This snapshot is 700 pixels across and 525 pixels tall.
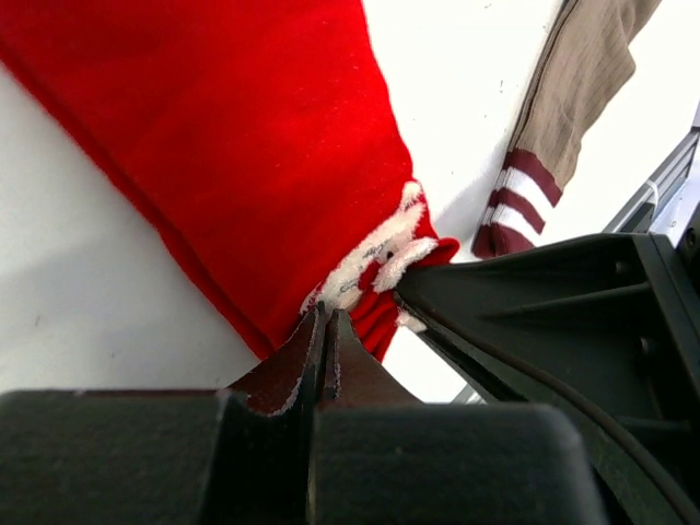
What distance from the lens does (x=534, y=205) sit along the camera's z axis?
9.60 inches

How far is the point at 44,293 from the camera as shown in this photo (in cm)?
9.3

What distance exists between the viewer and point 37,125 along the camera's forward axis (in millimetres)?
82

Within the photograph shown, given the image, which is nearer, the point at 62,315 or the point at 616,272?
the point at 62,315

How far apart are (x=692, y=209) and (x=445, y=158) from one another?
629mm

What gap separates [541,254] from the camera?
0.465 ft

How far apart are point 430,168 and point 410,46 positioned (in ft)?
0.159

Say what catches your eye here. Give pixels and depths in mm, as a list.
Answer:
- red sock [241, 141]: 109 mm
- tan sock [586, 66]: 234 mm

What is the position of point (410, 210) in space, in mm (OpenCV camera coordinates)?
(23, -20, 158)

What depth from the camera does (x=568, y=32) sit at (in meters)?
0.207

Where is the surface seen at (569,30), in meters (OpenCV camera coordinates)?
(0.108, -0.115, 0.207)

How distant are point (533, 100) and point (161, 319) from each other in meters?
0.197

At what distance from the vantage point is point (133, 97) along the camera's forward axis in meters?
0.090

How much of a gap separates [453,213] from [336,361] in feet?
0.413

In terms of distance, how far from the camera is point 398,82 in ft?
0.481

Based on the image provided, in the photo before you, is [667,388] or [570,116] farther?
[570,116]

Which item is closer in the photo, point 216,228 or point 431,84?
point 216,228

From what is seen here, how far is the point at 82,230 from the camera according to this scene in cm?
9.4
